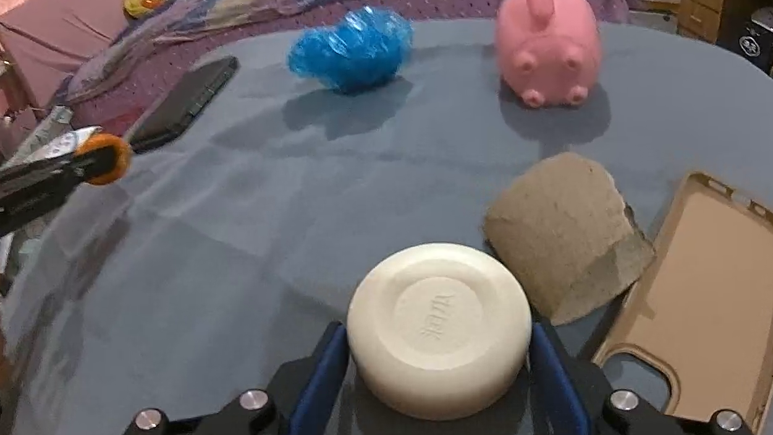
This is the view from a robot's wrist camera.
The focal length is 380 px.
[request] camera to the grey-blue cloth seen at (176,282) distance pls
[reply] Approximately 6.7 in.
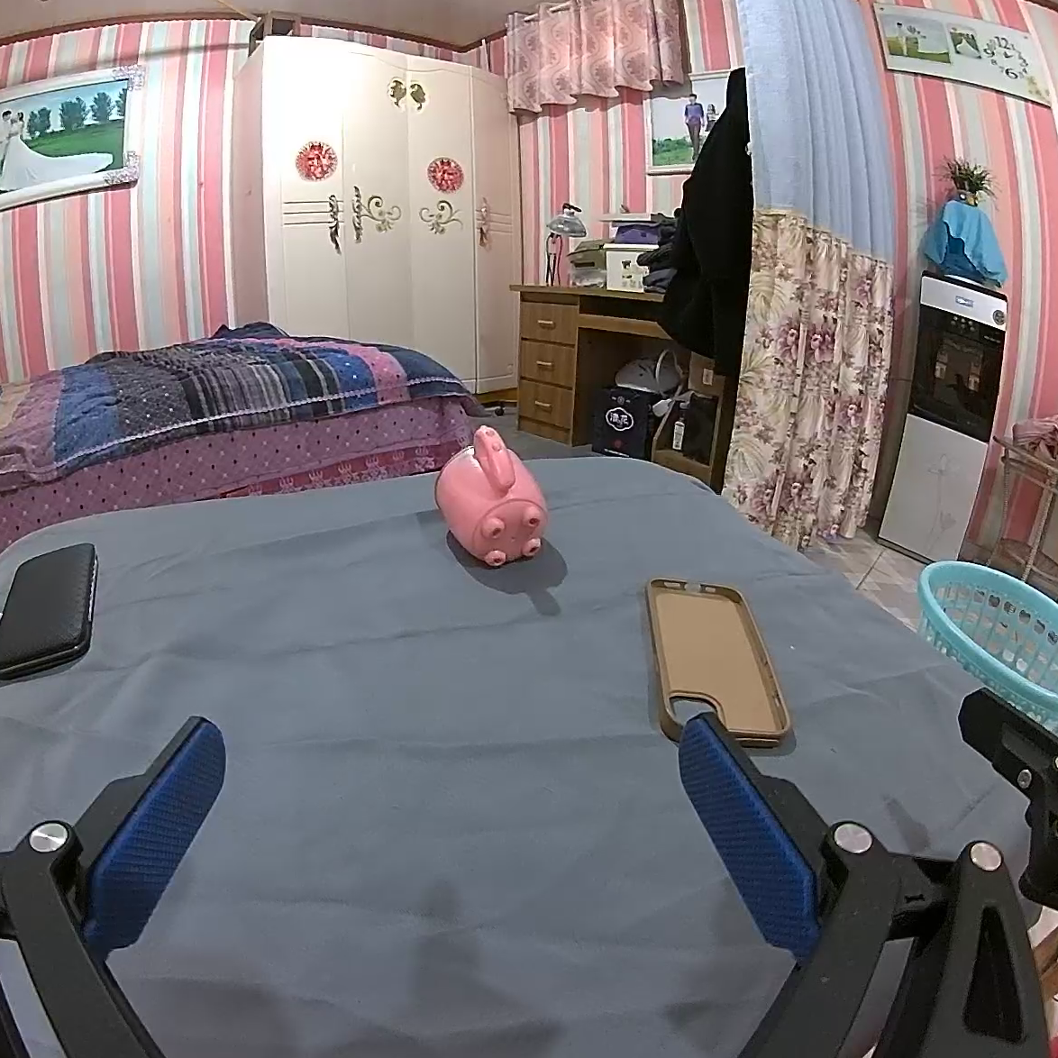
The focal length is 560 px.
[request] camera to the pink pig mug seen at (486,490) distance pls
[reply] Approximately 15.9 in.
